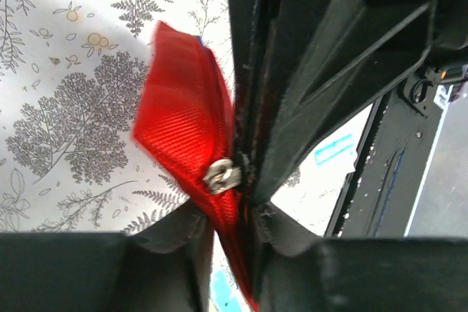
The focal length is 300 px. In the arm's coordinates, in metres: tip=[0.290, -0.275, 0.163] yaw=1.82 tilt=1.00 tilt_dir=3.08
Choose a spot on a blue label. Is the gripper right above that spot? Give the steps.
Blue label: pixel (340, 145)
Going straight down, the gripper lands at: (163, 175)
Error right in the picture ≈ 0.207 m
Error up in the picture ≈ 0.035 m
Picture right, in the arm's axes = (cos(yaw), sin(yaw)) = (cos(1.82), sin(1.82)) = (-0.247, 0.969)
Picture up, in the arm's axes = (-sin(yaw), cos(yaw)) = (-0.969, -0.247)
Move = error right × picture right + error up × picture up = 0.207 × (-0.247, 0.969) + 0.035 × (-0.969, -0.247) = (-0.085, 0.192) m
Target = tip + move = (0.290, -0.275) + (-0.085, 0.192) = (0.205, -0.083) m
Length of the move = √((-0.085)² + 0.192²) = 0.210 m
Lined up (within 0.02 m)? 0.210 ≥ 0.02, so no
